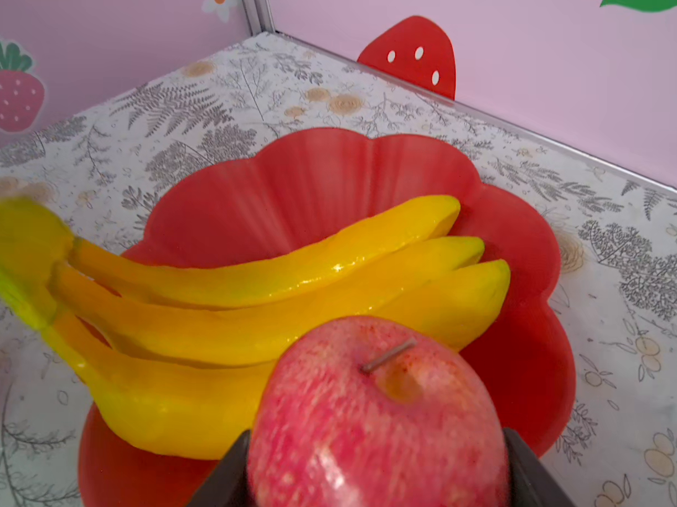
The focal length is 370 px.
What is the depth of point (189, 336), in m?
0.18
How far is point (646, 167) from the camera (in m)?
0.34
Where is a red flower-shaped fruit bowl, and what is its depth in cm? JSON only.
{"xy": [251, 209], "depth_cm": 27.0}
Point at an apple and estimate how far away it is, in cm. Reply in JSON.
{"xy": [377, 464], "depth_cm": 6.5}
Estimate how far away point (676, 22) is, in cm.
27.4
